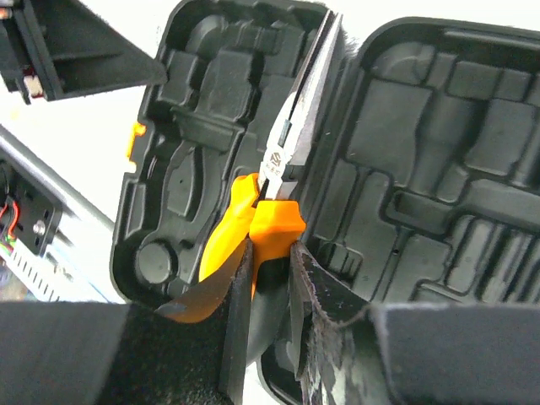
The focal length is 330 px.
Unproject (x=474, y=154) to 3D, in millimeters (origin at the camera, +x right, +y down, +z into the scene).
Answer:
(114, -29, 186)

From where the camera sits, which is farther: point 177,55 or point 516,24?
point 177,55

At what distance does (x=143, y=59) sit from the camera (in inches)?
9.41

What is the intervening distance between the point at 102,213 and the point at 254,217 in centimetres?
25.4

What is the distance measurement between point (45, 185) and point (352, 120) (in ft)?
1.124

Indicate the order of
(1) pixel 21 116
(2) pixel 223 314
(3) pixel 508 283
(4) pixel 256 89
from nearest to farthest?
(2) pixel 223 314 < (3) pixel 508 283 < (4) pixel 256 89 < (1) pixel 21 116

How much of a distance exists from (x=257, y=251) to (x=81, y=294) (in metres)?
0.296

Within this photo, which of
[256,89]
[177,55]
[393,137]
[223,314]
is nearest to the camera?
[223,314]

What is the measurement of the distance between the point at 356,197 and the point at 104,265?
0.264m

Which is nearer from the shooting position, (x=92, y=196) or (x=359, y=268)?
(x=359, y=268)

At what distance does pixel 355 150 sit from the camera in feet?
0.664

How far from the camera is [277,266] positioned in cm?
14.0

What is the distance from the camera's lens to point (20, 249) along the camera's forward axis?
0.384 m

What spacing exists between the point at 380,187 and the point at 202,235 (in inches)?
5.55

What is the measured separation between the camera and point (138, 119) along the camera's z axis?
263 millimetres

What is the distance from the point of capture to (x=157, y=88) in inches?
10.11

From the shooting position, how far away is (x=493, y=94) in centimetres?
18.7

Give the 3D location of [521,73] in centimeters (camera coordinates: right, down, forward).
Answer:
(13.2, -7.0, 17.3)

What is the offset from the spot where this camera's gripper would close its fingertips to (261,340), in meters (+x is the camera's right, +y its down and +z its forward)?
(-0.005, 0.044, 0.004)

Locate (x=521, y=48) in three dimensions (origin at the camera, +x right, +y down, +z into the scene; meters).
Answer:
(0.124, -0.079, 0.163)

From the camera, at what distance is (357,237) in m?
0.206

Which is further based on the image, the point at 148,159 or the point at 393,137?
the point at 148,159

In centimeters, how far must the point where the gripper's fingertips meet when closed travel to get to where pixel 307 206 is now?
6.8

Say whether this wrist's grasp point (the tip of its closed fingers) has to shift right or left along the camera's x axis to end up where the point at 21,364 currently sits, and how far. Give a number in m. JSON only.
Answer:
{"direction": "left", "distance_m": 0.023}

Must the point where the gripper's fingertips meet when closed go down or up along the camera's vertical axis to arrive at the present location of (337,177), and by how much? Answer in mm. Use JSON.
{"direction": "up", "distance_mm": 36}

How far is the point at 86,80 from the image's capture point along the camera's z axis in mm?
217

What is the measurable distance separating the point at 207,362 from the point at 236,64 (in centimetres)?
21.9
